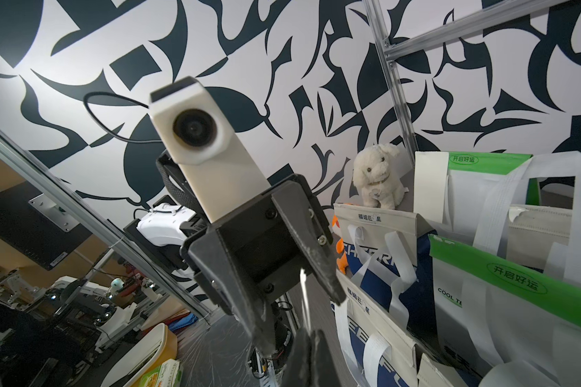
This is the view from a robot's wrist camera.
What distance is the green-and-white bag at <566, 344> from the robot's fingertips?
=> roughly 0.251 metres
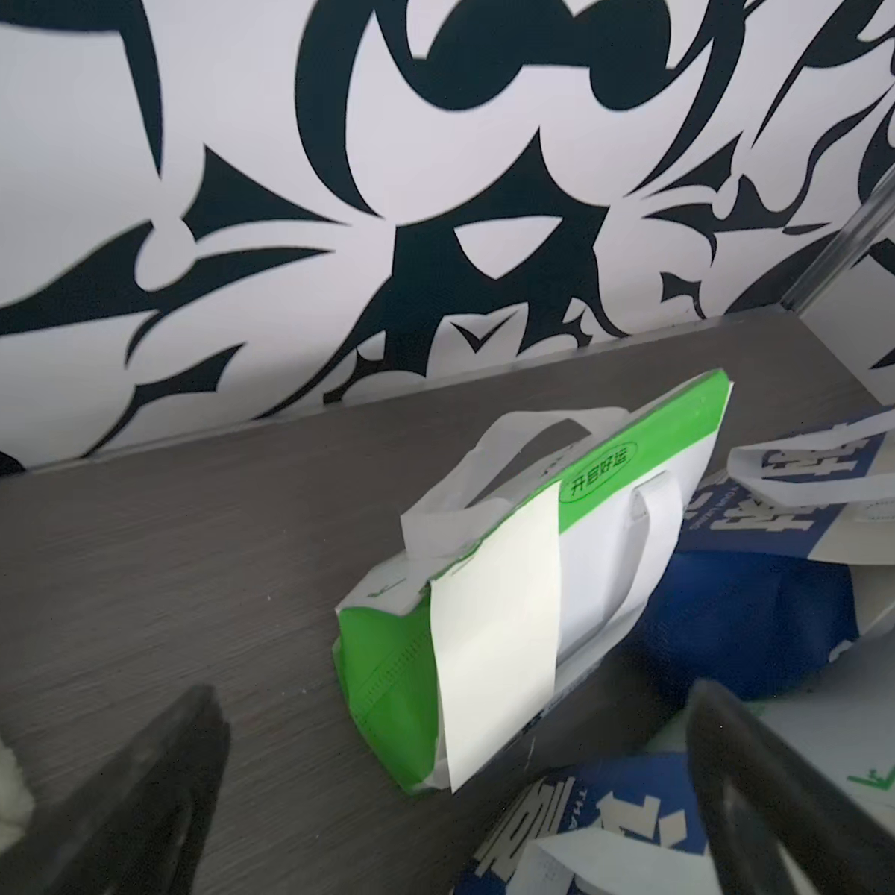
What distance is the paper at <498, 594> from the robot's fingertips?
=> roughly 0.108 metres
